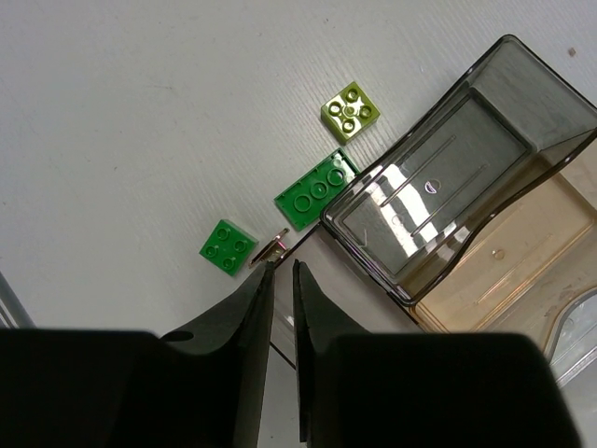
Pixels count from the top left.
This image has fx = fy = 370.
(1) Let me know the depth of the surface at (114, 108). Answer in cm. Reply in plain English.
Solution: Roughly 29.6 centimeters.
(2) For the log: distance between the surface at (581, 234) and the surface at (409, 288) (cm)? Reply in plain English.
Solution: About 15.1 centimeters.
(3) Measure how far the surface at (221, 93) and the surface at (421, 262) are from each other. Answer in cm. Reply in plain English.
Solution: Looks like 20.5 centimeters.
